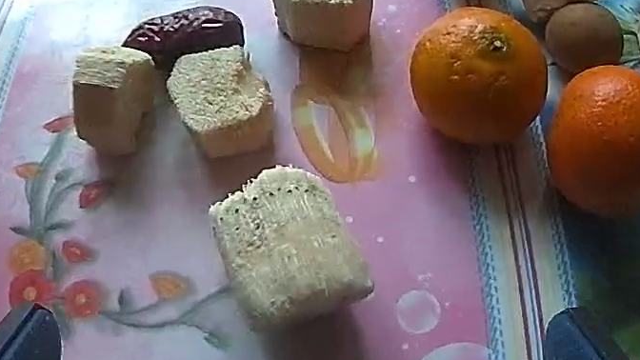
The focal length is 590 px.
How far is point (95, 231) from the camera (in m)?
0.133
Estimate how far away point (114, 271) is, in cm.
12.8
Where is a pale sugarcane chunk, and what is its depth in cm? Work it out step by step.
Location: (295, 265)
Opposite edges: (254, 178), (317, 315)
Size in pixels = √((317 − 254)² + (315 − 178)²) = 151 px
Actual size ≈ 2.8 cm
Distance from the camera = focal length × actual size ÷ size in pixels = 590 × 2.8 ÷ 151 = 10.9 cm
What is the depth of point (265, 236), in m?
0.106
